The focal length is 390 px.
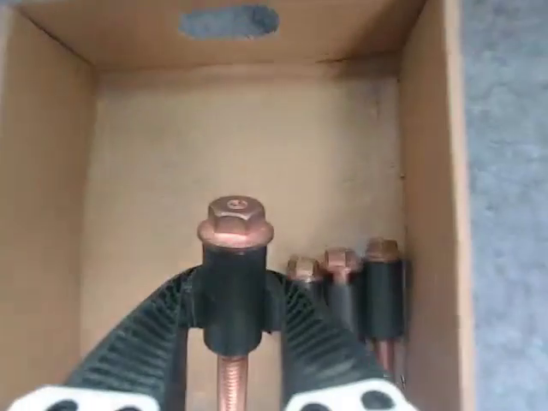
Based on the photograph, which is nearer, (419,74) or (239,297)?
(239,297)

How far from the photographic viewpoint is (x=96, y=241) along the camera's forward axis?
22.4cm

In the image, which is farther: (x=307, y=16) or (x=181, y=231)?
(x=181, y=231)

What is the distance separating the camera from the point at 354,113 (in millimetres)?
210

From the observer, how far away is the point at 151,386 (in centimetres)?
7.9

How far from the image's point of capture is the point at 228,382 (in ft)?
0.40

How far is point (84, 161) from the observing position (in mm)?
225

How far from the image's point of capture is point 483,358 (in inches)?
7.26

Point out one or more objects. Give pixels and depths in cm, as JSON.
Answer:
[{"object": "held assembly", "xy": [235, 224], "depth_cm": 10.3}]

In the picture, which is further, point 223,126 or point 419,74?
point 223,126

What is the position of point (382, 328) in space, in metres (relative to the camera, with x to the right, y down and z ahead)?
(0.047, 0.057, 0.179)

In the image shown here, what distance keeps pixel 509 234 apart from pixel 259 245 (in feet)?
0.47

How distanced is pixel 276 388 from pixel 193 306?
11.2 cm

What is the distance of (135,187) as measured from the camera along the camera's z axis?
0.23 m

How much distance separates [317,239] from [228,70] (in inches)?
4.34

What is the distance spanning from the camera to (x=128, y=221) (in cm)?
22.2

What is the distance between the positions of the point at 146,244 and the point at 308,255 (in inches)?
3.63

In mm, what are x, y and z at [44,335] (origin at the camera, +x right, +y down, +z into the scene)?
(-119, 65, 194)
